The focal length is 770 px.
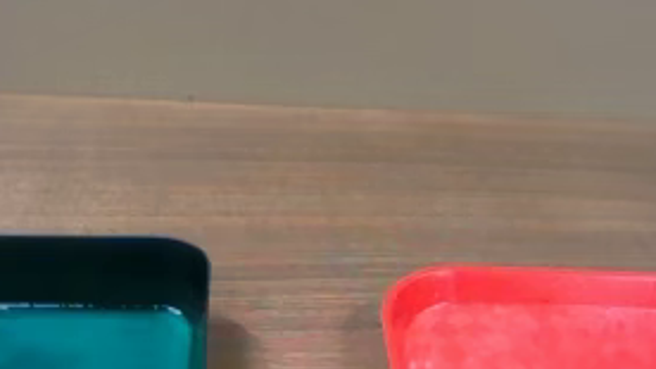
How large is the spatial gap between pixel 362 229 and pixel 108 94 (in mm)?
253

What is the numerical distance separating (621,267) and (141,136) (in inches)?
12.89

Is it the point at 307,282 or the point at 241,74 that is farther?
the point at 241,74

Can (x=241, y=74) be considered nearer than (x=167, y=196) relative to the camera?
No

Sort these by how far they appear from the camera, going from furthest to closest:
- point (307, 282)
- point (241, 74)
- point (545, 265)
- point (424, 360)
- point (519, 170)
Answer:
point (241, 74)
point (519, 170)
point (545, 265)
point (307, 282)
point (424, 360)

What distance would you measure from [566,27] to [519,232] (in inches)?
8.01

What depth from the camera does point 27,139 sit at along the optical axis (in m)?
0.53

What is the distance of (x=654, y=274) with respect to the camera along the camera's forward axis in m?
0.45

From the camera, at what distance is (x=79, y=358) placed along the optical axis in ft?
1.13

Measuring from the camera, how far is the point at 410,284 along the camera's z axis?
0.39m

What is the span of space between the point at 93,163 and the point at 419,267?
22.5cm

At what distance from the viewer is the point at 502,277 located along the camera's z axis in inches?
15.90

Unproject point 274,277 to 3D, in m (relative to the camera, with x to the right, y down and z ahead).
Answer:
(-0.029, 0.050, 0.414)

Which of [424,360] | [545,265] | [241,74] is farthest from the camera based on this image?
[241,74]

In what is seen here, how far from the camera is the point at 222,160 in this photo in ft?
1.71

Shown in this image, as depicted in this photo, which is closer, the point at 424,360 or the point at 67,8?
the point at 424,360

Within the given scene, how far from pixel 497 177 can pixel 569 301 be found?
0.14 metres

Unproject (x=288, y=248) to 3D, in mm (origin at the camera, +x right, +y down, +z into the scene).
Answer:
(-22, 36, 438)

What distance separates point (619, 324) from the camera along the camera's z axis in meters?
0.40

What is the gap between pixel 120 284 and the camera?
370mm

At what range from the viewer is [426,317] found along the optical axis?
0.39m

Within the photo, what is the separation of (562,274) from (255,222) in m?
0.18

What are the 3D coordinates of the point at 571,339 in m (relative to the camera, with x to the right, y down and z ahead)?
(0.121, 0.077, 0.384)
